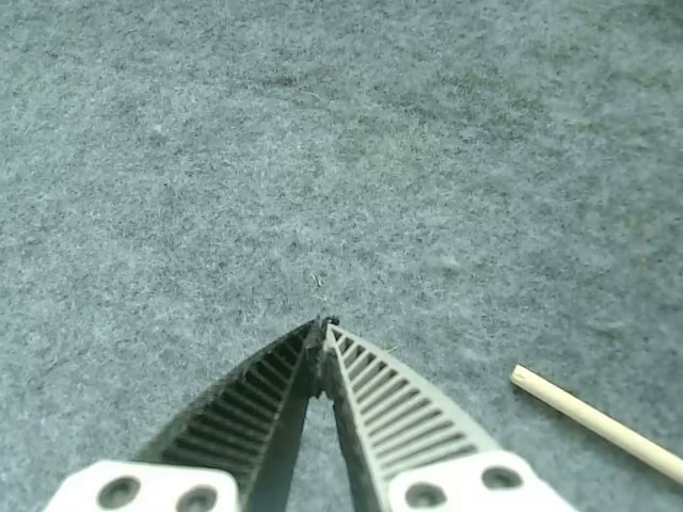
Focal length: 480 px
Looking through the camera, the spot at (456, 193) is about 17.2 centimetres away.
The distance from the camera to the spot at (572, 47) is 18.6 centimetres.
The spot at (91, 126) appears at a camera distance of 21.0 centimetres.
The segment joining the spot at (456, 193) and the spot at (109, 45) has a length of 17.7 centimetres.
